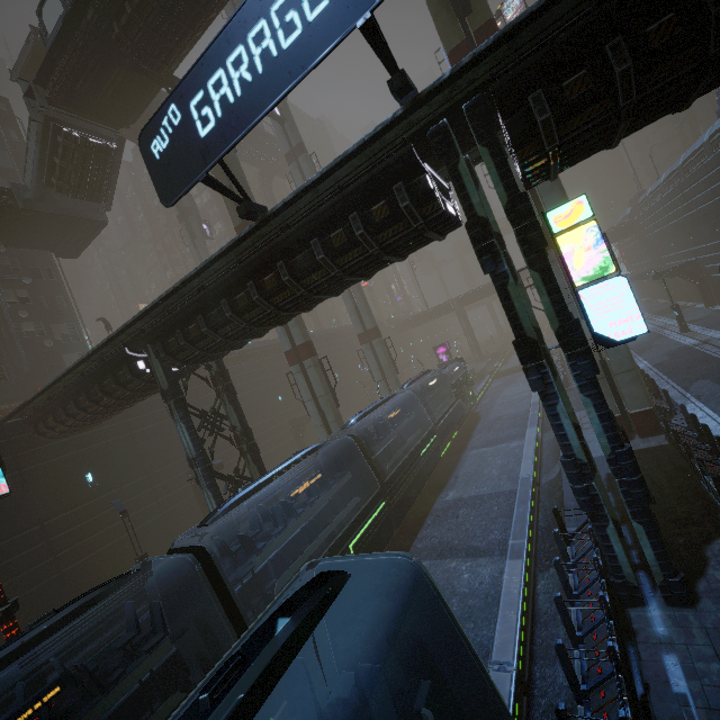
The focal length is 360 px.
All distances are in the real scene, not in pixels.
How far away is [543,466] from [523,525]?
6.45m

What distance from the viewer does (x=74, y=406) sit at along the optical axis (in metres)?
17.6

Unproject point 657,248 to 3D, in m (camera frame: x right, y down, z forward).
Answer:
(36.99, -13.91, 44.75)

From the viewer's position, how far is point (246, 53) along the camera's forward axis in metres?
7.21

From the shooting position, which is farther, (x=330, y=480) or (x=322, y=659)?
(x=330, y=480)

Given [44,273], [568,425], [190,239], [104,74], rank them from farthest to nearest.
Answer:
[190,239] > [44,273] > [104,74] > [568,425]

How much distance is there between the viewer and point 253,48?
7.12 metres

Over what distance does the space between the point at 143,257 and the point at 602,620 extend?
89489 millimetres

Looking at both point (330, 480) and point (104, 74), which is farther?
point (104, 74)

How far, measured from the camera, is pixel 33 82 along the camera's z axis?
2108cm

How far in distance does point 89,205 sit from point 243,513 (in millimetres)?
26752

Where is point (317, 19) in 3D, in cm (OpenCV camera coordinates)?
(-75, -608, 643)

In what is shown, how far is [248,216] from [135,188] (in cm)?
7982

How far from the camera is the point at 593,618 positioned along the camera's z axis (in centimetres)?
781

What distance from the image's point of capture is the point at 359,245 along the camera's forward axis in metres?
9.97

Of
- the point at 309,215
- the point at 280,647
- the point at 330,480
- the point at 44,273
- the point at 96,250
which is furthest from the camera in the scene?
the point at 96,250

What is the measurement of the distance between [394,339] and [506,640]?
59952 mm

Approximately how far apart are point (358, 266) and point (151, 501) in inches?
933

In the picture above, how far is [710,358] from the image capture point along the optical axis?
21.7 meters

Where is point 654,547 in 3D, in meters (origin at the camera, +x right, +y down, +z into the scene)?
(6.43, 4.10, 7.87)

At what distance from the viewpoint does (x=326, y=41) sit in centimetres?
642

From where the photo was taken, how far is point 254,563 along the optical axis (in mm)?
10320

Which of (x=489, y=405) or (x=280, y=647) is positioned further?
(x=489, y=405)
